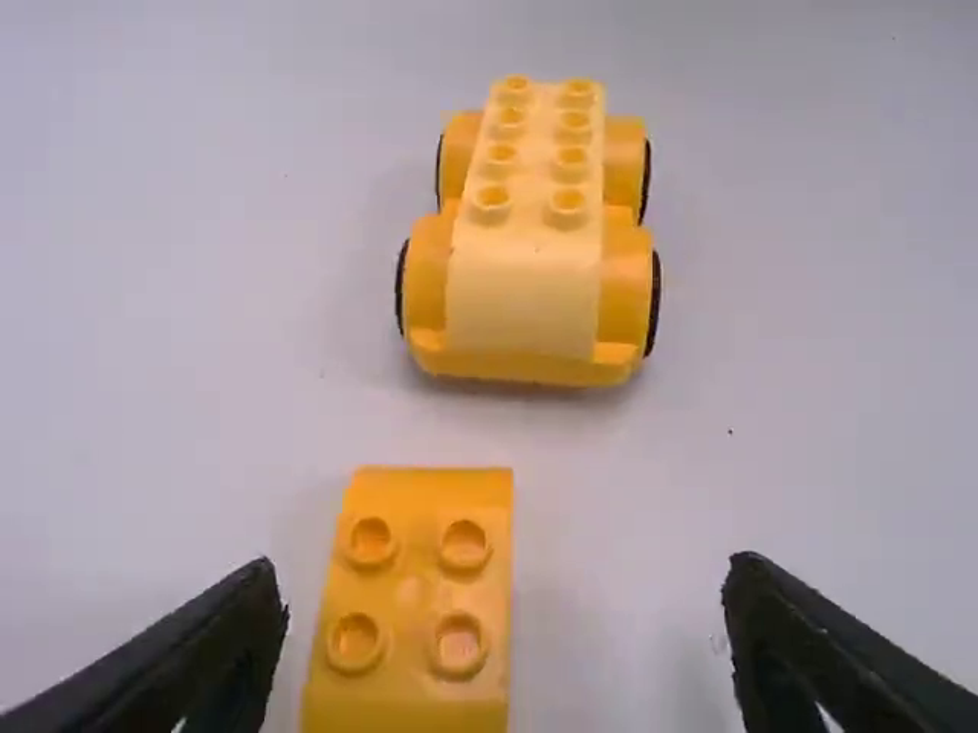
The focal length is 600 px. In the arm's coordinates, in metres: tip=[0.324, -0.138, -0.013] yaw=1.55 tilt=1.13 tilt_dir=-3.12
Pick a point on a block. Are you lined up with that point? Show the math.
Block: at (408, 596)
Spot straight below the gripper: (507, 597)
Error right in the picture ≈ -0.017 m
Error up in the picture ≈ 0.000 m
Picture right, in the arm's axes = (cos(yaw), sin(yaw)) = (cos(1.55), sin(1.55)) = (0.021, 1.000)
Picture up, in the arm's axes = (-sin(yaw), cos(yaw)) = (-1.000, 0.021)
Move = error right × picture right + error up × picture up = -0.017 × (0.021, 1.000) + 0.000 × (-1.000, 0.021) = (0.000, -0.017) m
New position = tip + move = (0.324, -0.138) + (0.000, -0.017) = (0.324, -0.155) m
Distance to move = √(0.000² + (-0.017)²) = 0.017 m
Lined up (within 0.02 m)? 0.017 < 0.02, so yes
